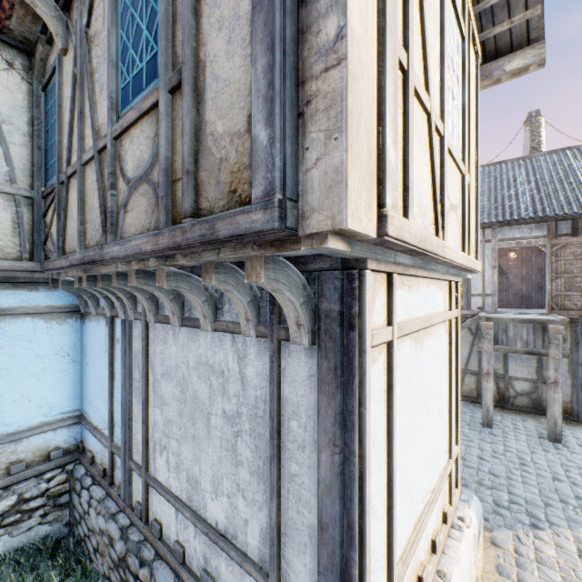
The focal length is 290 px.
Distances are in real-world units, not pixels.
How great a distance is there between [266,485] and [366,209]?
2029mm

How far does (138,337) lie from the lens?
11.3 ft

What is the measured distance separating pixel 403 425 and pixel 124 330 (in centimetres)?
330

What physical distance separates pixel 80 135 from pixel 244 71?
240 cm

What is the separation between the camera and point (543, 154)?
10906 millimetres

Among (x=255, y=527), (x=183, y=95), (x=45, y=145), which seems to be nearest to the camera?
(x=183, y=95)

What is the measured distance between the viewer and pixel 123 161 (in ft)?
7.55

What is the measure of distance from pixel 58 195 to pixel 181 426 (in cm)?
296

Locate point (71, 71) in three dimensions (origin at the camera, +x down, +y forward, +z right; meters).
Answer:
(-2.39, 3.17, -2.39)

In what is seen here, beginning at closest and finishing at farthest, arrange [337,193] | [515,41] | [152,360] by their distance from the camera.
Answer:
1. [337,193]
2. [152,360]
3. [515,41]

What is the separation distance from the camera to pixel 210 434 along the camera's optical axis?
2.56 m

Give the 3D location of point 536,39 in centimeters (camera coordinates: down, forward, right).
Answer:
(-351, 407, 344)

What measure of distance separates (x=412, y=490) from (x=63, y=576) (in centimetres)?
458

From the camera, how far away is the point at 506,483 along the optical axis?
223 inches

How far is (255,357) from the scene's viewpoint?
7.21ft

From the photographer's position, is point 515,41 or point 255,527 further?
point 515,41

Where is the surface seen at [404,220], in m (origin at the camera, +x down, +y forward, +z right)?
(-0.37, 1.54, 0.60)

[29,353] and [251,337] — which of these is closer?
[251,337]

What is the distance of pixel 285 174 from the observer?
4.10 feet

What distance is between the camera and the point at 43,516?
4.26 meters

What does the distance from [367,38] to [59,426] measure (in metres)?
6.07

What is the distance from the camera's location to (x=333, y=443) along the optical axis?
173cm

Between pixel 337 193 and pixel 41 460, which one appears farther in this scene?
pixel 41 460
